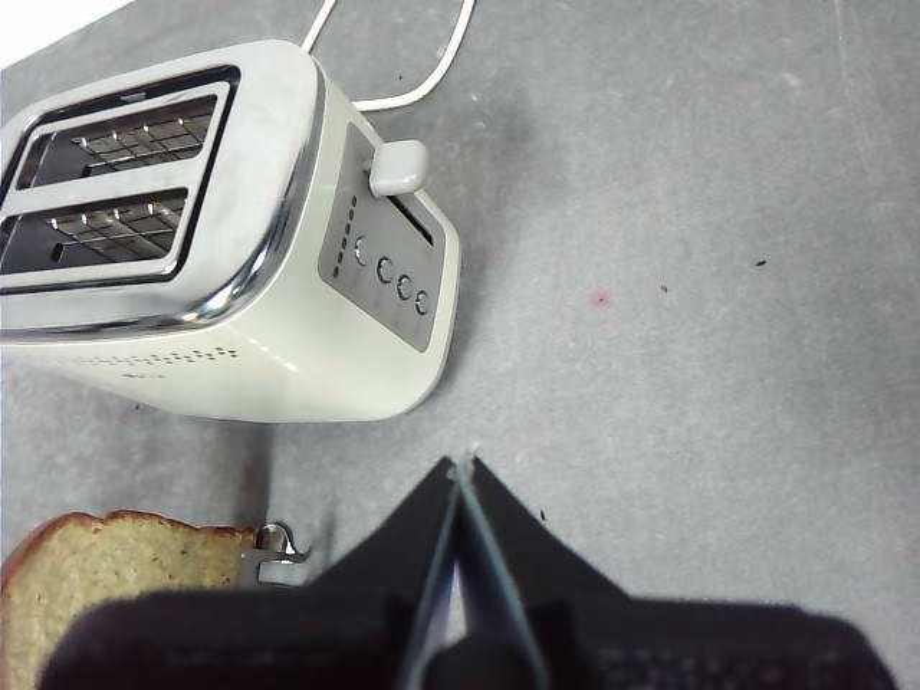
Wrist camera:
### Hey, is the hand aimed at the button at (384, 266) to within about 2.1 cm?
no

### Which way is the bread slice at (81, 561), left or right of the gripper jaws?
Left, as far as I can tell.

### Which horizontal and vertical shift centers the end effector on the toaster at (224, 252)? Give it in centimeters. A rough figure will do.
Correction is 10 cm to the left and 1 cm up.

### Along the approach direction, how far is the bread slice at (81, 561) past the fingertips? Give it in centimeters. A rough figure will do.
I'd say 14 cm.

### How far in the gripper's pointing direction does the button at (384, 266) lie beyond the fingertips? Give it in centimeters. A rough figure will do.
I'd say 20 cm.

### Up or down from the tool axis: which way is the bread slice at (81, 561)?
In the tool frame, pointing straight at the bread slice at (81, 561) requires the gripper to move down.

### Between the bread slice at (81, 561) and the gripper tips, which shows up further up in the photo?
In the photo, the gripper tips appear further up.

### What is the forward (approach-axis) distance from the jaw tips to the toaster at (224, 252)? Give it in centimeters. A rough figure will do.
15 cm.

